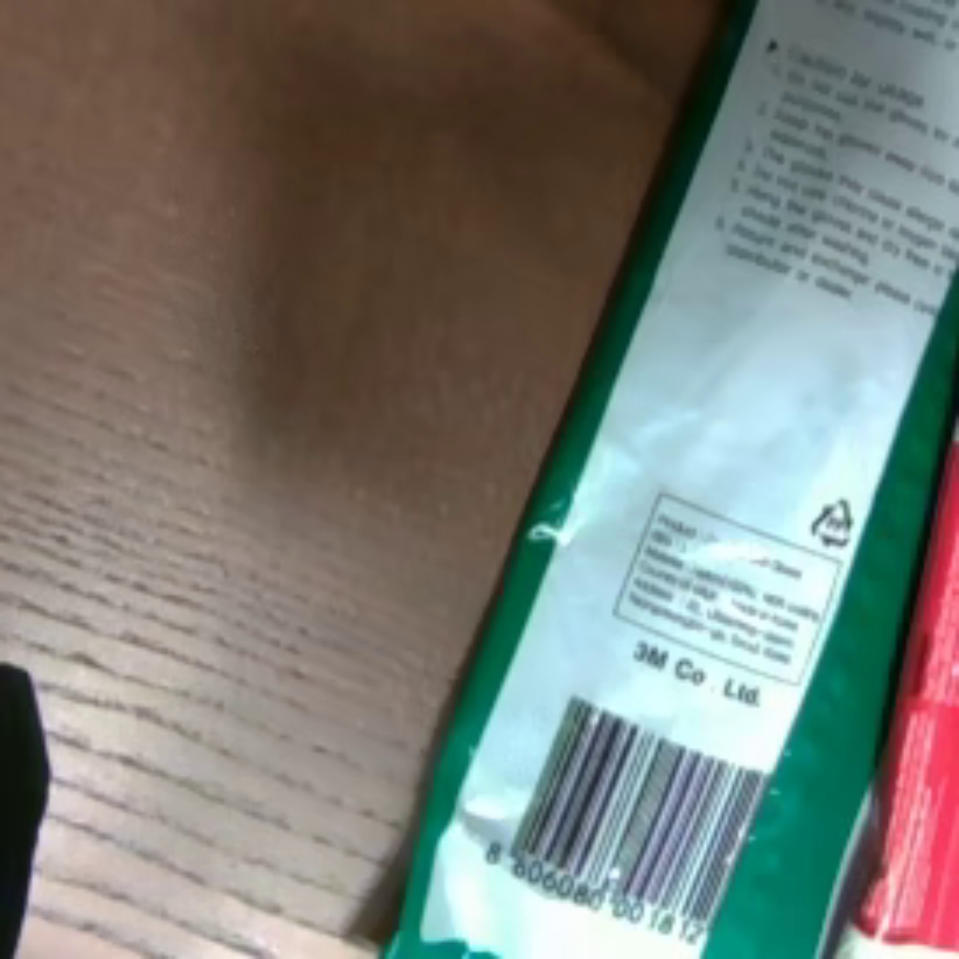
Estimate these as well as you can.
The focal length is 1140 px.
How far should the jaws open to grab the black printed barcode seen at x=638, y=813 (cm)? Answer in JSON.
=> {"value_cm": 3.5}
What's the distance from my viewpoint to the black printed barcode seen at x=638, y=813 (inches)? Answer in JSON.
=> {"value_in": 7.5}
